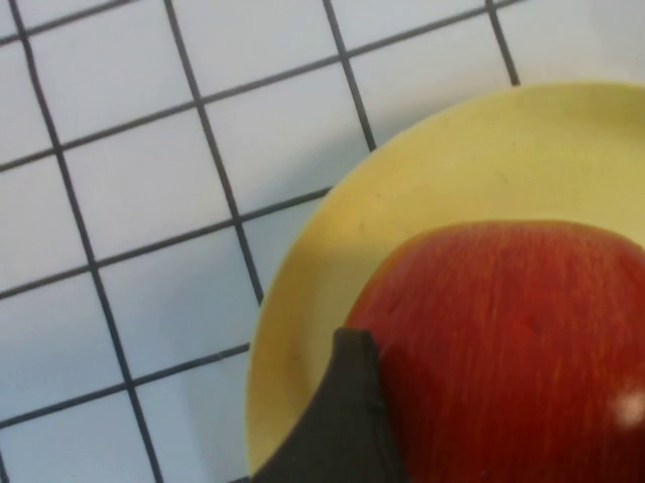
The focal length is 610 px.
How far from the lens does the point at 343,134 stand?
0.634 feet

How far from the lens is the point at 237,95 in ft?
0.644

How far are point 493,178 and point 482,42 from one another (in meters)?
0.044

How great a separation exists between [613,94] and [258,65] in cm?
10.6

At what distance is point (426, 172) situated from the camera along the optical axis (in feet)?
0.598

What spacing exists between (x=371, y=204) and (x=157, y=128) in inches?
2.91

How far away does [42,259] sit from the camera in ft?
0.652

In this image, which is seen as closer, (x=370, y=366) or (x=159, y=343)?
(x=370, y=366)

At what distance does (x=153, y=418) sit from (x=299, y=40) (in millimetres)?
129

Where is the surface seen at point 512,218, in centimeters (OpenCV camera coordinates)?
(5.8, -0.9, 18.3)

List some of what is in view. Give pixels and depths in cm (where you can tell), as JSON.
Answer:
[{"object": "plate", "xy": [474, 162], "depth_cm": 18.2}, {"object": "apple", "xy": [514, 343]}]

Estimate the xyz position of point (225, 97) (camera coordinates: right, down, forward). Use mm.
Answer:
(-30, -49, 196)

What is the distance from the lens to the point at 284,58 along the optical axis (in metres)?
0.196

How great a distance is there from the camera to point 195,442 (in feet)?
0.634

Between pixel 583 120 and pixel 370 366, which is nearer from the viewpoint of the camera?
pixel 370 366

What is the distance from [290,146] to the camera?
0.637ft

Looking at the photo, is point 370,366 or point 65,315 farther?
point 65,315

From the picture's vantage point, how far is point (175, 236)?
0.642ft
